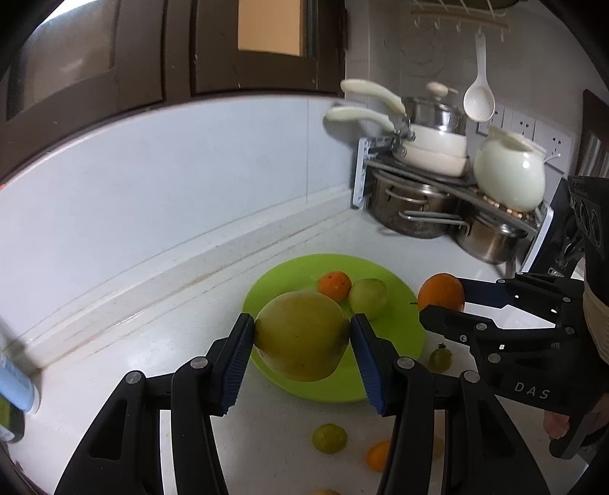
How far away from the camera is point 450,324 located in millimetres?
119

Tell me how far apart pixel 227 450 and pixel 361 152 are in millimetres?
517

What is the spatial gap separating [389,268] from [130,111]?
464mm

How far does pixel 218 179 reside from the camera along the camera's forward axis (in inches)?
11.84

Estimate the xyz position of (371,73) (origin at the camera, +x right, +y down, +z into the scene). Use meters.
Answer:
(0.155, -0.415, 0.386)

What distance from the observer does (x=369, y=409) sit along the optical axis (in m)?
0.188

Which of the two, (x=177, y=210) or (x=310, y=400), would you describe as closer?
(x=310, y=400)

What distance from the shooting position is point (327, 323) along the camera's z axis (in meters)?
0.101

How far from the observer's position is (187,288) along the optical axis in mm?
321

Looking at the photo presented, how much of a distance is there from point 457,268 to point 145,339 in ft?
1.678

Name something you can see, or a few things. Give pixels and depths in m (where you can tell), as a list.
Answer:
- white jug (510, 175)
- green fruit (368, 297): 0.253 m
- green plate (289, 270): 0.329 m
- large yellow-green fruit (301, 335): 0.097 m

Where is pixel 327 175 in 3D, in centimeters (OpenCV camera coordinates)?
(5.1, -17.0, 45.4)

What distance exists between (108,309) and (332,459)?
32.7 cm

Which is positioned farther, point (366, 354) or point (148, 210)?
point (148, 210)

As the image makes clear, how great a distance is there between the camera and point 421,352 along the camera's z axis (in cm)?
23.5

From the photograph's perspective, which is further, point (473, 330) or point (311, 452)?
point (311, 452)

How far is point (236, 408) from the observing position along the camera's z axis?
18.9 centimetres

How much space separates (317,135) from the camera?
1.264 feet
